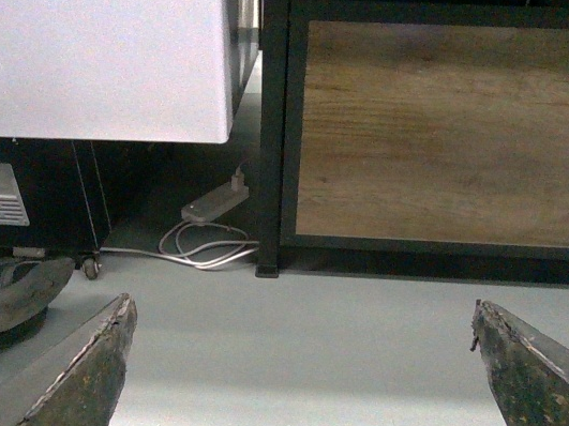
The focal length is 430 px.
The spot at pixel (339,224) is how far from the spot at pixel (539,420)? (in millimetres) No need to be exact. Leave out the unit. Answer: 809
Tell me the distance between the camera and the spot at pixel (551,378). (in millimetres) No need to be exact. Leave out the unit. Answer: 77
Please compute the straight-line distance between the spot at pixel (92,367) and the spot at pixel (551,378). (in millimetres) No need to be exact. Leave out the unit. Answer: 83
How far away does the spot at pixel (92,367) sit from the point where this was shot? (in millimetres) No need to be exact. Leave out the unit. Answer: 76
